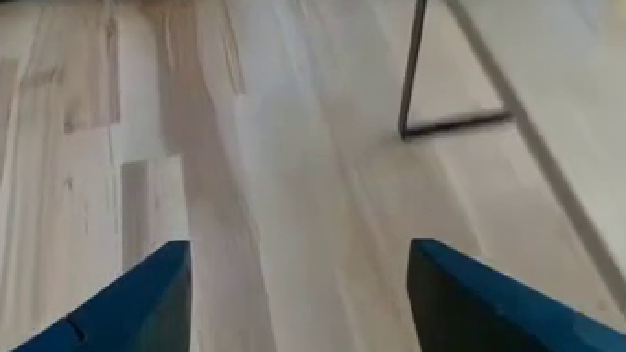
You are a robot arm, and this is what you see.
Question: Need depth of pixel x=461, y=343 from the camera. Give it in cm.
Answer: 8.8

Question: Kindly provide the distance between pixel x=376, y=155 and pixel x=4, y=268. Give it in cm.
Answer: 26.0

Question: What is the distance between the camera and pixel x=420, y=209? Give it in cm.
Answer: 40.0

